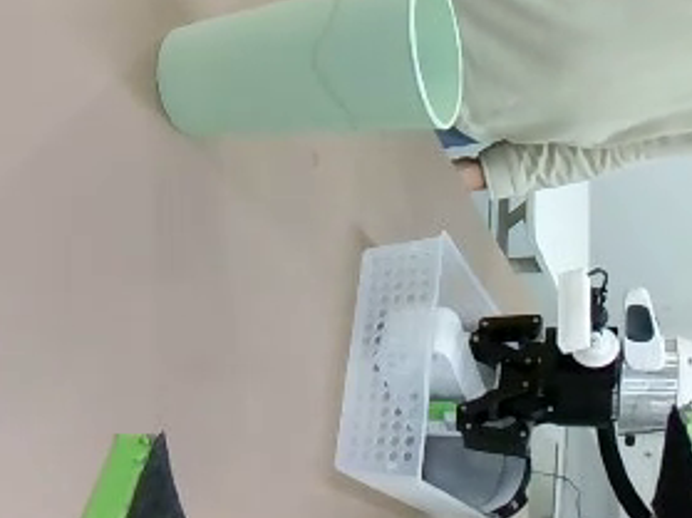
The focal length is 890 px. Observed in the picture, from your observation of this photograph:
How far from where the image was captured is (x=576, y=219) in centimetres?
186.1

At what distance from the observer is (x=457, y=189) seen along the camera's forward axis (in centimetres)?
102.0

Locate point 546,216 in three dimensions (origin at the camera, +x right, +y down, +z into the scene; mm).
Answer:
(375, -77, 1641)

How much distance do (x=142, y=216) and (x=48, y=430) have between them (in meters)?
0.133

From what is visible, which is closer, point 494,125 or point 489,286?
point 494,125

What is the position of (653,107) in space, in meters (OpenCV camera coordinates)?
(0.336, -0.163, 0.928)

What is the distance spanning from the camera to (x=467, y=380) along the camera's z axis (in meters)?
0.775

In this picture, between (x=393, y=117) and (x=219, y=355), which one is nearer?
(x=393, y=117)

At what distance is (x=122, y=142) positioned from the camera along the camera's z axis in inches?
18.38

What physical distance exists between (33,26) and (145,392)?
0.203m

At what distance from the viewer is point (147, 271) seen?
0.484 m

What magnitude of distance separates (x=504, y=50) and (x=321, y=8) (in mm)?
512

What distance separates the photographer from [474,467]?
2.684 feet

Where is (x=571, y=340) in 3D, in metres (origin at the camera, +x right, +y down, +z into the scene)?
(0.177, 0.066, 0.688)

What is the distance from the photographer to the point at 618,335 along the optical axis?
2.342ft

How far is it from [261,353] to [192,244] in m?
0.105

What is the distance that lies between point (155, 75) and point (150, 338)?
14.9 centimetres

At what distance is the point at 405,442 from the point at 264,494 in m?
0.136

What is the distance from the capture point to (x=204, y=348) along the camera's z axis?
534 mm

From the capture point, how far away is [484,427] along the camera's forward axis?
0.740m

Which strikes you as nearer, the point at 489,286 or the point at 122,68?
the point at 122,68

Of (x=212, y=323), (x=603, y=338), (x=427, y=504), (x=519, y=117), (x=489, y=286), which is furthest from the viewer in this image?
(x=489, y=286)

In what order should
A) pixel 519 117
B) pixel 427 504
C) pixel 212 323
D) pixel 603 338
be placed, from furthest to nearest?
pixel 519 117
pixel 427 504
pixel 603 338
pixel 212 323
